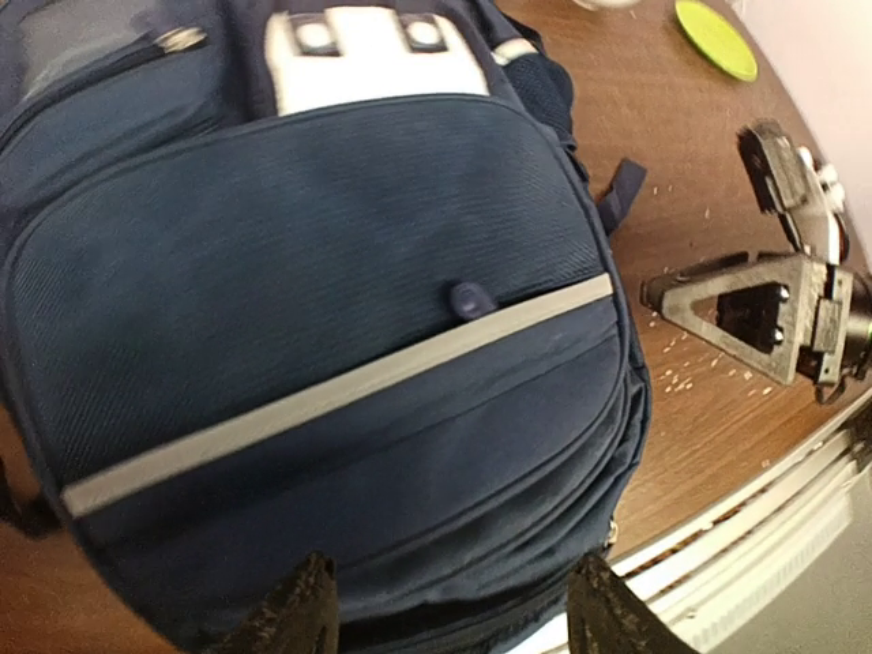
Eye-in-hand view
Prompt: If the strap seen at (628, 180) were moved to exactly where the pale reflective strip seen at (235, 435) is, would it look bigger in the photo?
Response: yes

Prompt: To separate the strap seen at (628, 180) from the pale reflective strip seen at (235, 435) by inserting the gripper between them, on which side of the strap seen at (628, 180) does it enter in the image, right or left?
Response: left

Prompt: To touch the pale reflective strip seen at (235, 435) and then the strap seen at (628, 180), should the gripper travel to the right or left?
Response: right

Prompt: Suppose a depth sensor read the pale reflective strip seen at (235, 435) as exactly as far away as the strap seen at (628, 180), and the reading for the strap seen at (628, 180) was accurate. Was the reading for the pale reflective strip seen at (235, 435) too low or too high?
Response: too high

